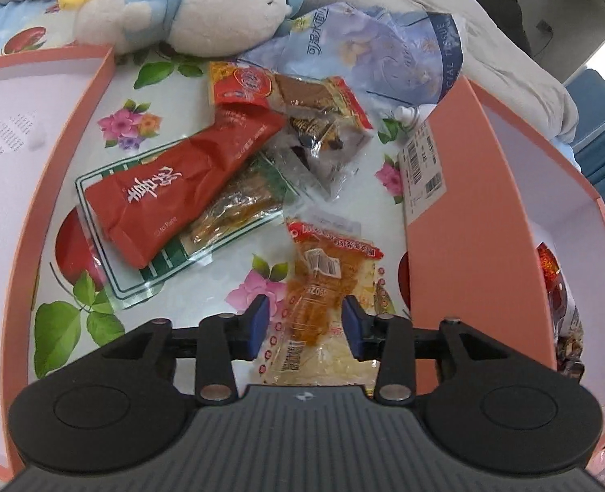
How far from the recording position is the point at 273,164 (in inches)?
9.08

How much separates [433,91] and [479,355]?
304mm

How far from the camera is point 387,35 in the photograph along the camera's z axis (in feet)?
0.863

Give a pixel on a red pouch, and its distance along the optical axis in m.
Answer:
[172,188], 0.175 m

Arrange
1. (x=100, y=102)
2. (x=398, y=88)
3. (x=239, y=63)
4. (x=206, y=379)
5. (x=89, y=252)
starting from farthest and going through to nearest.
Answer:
(x=398, y=88) > (x=239, y=63) > (x=100, y=102) > (x=89, y=252) > (x=206, y=379)

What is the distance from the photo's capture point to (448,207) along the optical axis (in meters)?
0.207

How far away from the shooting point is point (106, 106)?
0.687 feet

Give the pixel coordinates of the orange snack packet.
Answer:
[327,277]

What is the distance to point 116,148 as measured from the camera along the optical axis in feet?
0.653

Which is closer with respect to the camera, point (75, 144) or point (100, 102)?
point (75, 144)

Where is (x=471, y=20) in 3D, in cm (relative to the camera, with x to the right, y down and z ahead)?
(40.8, -53.9, 49.4)

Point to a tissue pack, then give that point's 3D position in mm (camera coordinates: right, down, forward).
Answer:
(371, 53), at (77, -214, 285)

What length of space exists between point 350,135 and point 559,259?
15.86 inches

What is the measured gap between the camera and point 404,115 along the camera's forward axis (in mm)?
291

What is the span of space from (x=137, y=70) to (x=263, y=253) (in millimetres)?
231

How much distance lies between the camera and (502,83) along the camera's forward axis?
17.49 inches

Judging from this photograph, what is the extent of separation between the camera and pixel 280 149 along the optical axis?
0.232 meters

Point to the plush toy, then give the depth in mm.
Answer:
[210,13], 206 mm

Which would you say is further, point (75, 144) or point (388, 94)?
point (388, 94)

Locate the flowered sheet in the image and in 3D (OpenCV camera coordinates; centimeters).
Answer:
(124,114), at (-15.6, -11.2, 21.4)

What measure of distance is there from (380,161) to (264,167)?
0.130 metres

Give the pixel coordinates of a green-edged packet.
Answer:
[242, 203]

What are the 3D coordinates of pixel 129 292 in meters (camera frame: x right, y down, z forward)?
(-0.106, 0.029, 0.163)
